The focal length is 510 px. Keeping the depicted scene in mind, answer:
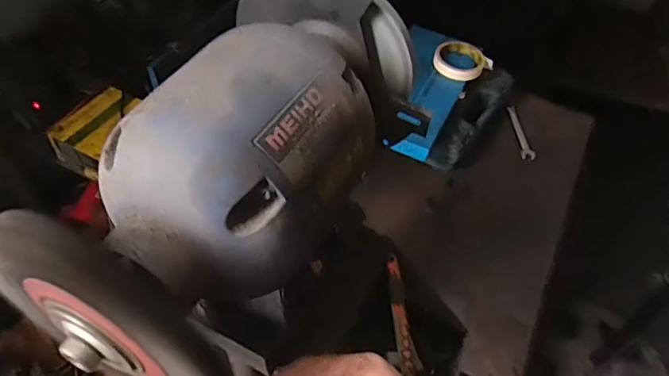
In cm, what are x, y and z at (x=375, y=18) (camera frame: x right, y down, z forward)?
(3.1, -12.7, 38.4)

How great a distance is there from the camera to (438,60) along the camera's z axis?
3.138ft

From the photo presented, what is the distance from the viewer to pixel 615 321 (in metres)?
1.63

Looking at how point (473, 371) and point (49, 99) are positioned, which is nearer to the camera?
point (473, 371)

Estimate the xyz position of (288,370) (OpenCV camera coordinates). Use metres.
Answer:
(-0.028, 0.113, 0.316)

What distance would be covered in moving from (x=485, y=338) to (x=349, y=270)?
37.4 cm

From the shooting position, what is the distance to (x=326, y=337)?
0.41 metres

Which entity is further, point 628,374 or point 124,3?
point 628,374

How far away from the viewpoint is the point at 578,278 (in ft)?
5.58

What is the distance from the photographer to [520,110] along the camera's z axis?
104.3cm

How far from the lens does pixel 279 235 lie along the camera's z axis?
278 millimetres

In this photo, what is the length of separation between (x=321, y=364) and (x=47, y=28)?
3.135 feet

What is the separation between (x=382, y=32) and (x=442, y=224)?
0.49 m

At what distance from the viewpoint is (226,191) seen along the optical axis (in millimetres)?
264

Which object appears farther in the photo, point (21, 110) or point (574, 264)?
point (574, 264)

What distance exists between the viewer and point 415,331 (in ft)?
1.58

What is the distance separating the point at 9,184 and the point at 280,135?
1.02 m

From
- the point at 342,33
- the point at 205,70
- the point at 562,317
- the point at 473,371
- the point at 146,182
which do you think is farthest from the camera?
the point at 562,317

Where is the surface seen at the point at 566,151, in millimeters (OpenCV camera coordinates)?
(423, -66, 937)

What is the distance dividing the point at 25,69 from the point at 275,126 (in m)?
0.85

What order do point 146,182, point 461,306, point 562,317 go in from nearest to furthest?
point 146,182, point 461,306, point 562,317

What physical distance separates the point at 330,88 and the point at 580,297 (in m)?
1.64

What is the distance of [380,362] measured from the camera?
321 mm
